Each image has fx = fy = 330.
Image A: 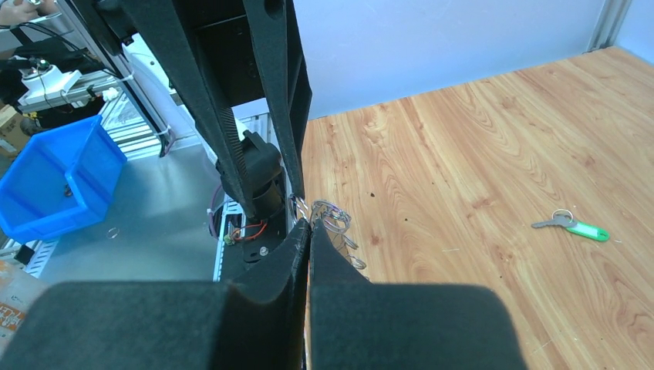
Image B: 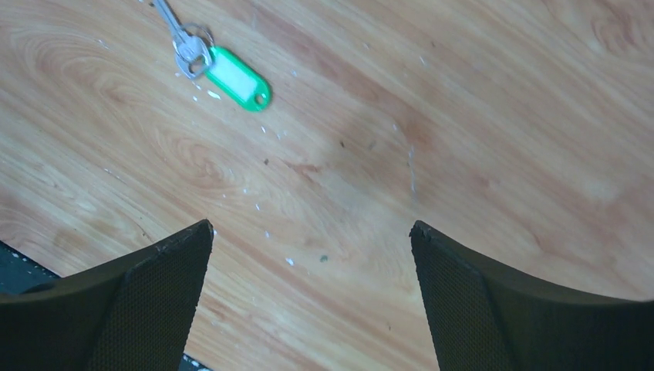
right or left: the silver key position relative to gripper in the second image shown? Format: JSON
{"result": "left"}
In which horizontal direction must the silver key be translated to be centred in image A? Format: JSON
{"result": "left"}
